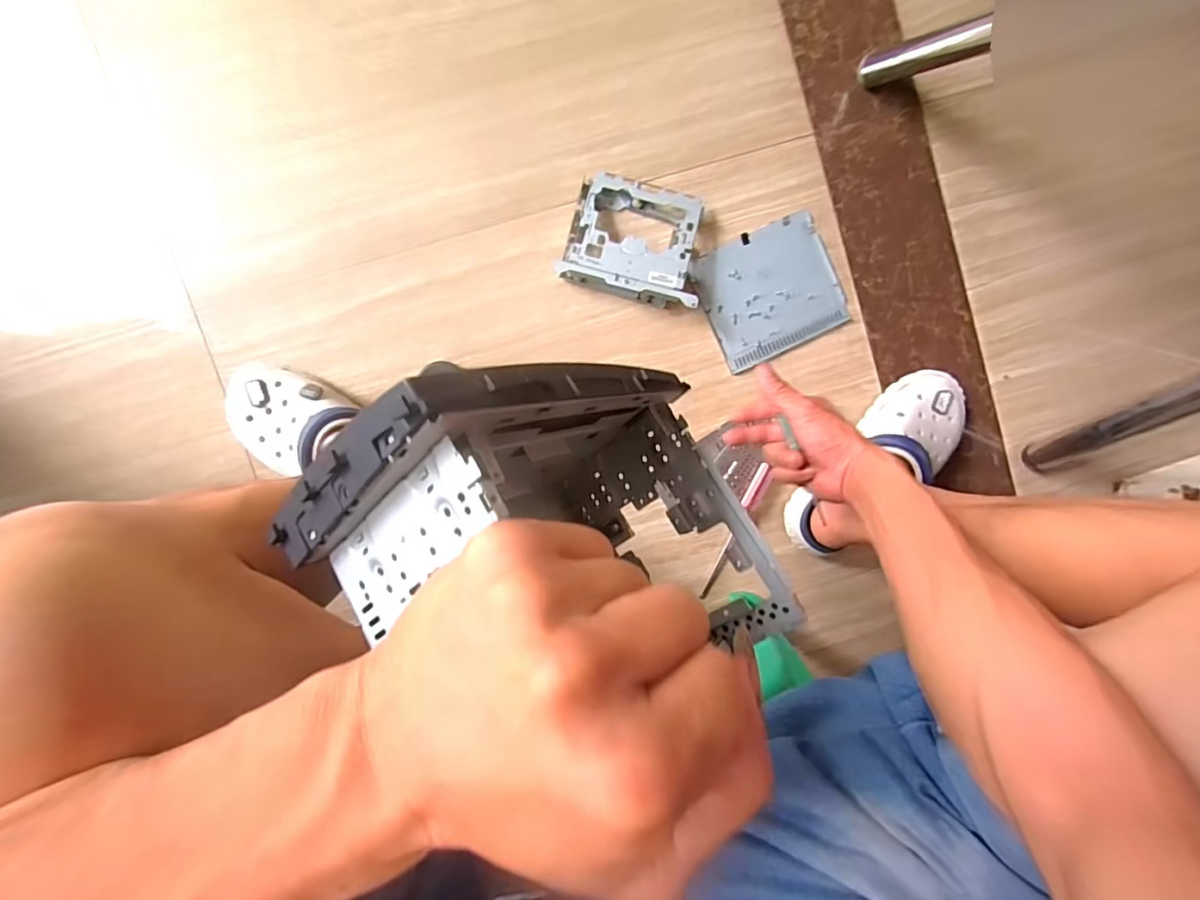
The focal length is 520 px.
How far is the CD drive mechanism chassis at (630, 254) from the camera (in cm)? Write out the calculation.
Opposite edges: (557, 262), (699, 301)
Real size ≈ 17.6 cm
Size in pixels = √((699 − 557)² + (301 − 262)²) = 147 px
Distance = focal length × real size / size in pixels = 520 × 17.6 / 147 = 62.3 cm
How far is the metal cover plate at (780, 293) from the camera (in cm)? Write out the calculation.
Opposite edges: (707, 318), (832, 264)
Real size ≈ 17.4 cm
Size in pixels = √((832 − 707)² + (318 − 264)²) = 136 px
Distance = focal length × real size / size in pixels = 520 × 17.4 / 136 = 66.5 cm
